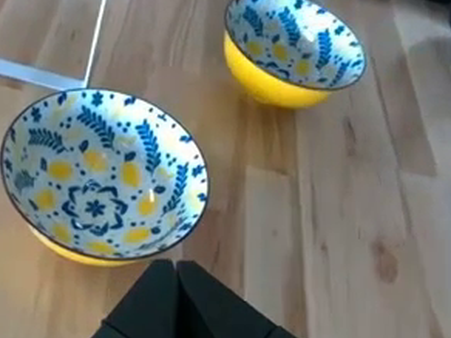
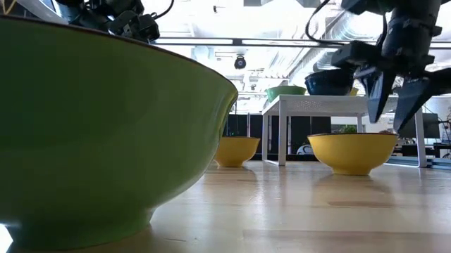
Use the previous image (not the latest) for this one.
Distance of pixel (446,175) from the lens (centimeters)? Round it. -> roughly 48 cm
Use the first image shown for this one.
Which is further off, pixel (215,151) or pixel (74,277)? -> pixel (215,151)
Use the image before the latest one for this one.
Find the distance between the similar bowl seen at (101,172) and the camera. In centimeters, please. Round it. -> roughly 33 cm
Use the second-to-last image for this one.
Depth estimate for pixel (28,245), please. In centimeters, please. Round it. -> roughly 29 cm
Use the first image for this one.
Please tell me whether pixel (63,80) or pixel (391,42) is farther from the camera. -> pixel (391,42)
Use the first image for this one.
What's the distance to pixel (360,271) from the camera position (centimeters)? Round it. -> roughly 37 cm
